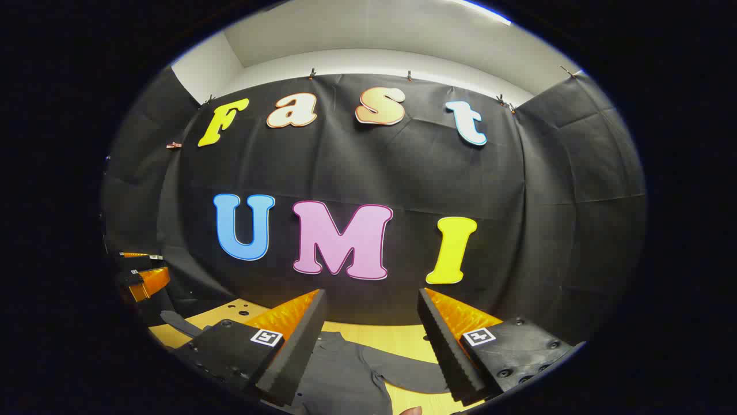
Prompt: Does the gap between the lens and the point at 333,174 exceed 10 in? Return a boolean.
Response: True

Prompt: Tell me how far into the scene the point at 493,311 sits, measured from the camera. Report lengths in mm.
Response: It's 613 mm away.

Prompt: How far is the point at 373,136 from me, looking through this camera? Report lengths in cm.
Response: Its depth is about 67.0 cm.

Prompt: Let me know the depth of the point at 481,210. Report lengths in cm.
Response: Approximately 65.2 cm.

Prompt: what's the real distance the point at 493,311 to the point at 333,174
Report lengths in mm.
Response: Roughly 1007 mm.

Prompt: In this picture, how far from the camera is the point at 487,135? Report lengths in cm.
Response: The depth is 68.9 cm.

